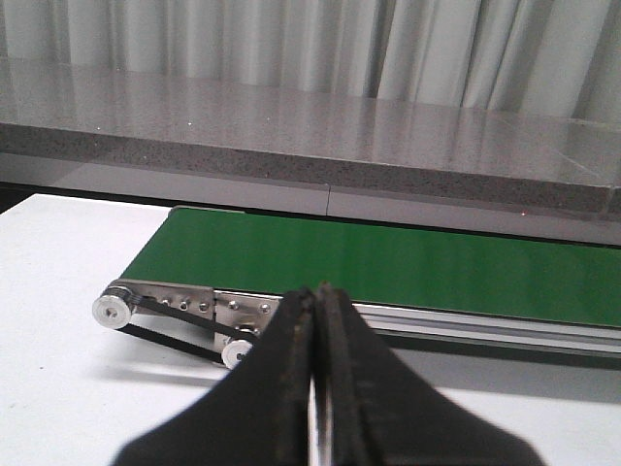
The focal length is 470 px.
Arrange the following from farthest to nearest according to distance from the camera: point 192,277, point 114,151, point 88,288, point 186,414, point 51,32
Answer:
1. point 51,32
2. point 114,151
3. point 88,288
4. point 192,277
5. point 186,414

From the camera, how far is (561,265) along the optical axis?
456 millimetres

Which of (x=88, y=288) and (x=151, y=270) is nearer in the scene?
(x=151, y=270)

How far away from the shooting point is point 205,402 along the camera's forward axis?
0.069 m

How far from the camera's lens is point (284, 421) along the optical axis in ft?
0.213

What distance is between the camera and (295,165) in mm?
652

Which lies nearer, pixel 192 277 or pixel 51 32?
pixel 192 277

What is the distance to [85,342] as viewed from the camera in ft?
1.324

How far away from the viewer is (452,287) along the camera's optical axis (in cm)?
40.1

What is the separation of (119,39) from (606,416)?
125.8 cm

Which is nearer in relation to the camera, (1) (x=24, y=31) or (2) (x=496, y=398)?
(2) (x=496, y=398)

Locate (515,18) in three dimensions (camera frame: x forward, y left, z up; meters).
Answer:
(1.169, -0.498, 0.469)

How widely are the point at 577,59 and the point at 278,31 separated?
75.6 cm

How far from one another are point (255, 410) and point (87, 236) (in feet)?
1.888

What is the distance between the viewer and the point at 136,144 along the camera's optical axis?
65.0cm

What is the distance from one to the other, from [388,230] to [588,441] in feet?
0.796

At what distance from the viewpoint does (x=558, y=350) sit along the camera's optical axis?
0.379 metres

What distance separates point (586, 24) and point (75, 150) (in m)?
1.176

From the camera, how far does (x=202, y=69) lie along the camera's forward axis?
127.6 centimetres

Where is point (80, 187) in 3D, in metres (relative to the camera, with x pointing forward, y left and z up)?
(0.685, 0.331, 0.034)

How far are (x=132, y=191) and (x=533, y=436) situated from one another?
56.9 centimetres

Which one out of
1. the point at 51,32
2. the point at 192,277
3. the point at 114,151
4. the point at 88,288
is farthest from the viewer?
the point at 51,32

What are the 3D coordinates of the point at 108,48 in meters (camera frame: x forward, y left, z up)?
(1.231, 0.521, 0.420)
